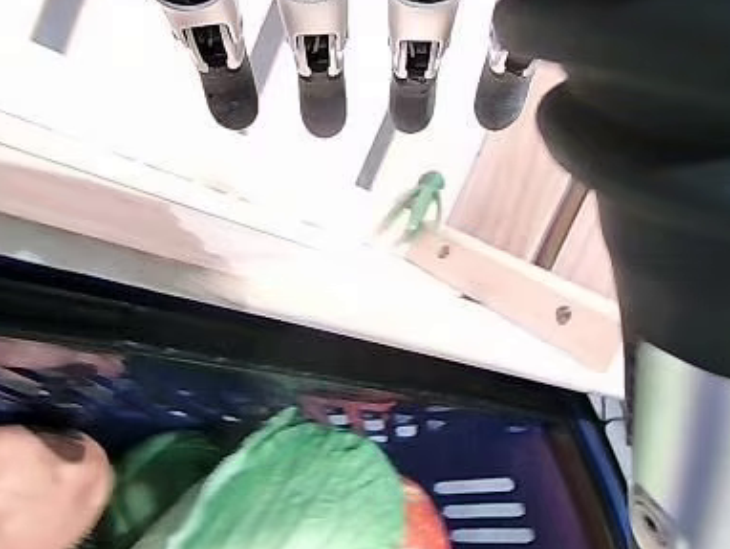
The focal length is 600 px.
- nearer the camera? pixel 629,73 or pixel 713,525
- It looks like pixel 629,73 is nearer.
- nearer the camera? pixel 591,134 or pixel 333,511
- It looks like pixel 591,134 is nearer.
- nearer the camera? pixel 729,109 or pixel 501,113
- It looks like pixel 729,109 is nearer.
- Where along the depth axis is pixel 247,71, counting from the camera? I need it in centimeters.
- 15.6 cm, roughly.
